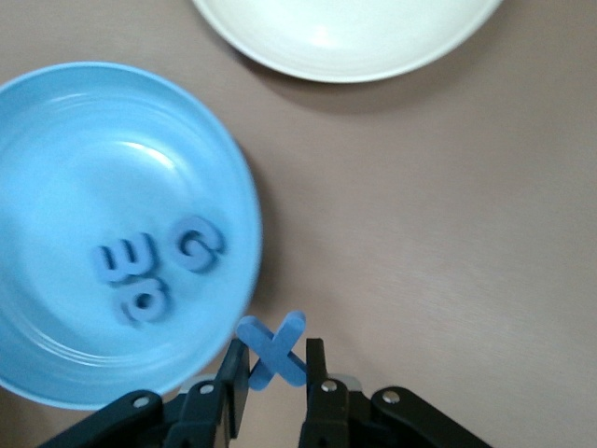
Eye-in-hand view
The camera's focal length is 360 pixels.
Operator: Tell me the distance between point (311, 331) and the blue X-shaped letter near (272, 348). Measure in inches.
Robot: 2.7 inches
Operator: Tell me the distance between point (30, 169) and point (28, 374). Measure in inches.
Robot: 4.9 inches
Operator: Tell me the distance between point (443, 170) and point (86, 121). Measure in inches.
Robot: 8.7 inches
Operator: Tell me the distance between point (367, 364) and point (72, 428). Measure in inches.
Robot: 6.4 inches
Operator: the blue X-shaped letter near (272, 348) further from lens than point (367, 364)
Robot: nope
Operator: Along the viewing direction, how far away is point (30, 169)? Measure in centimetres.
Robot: 22.6 centimetres
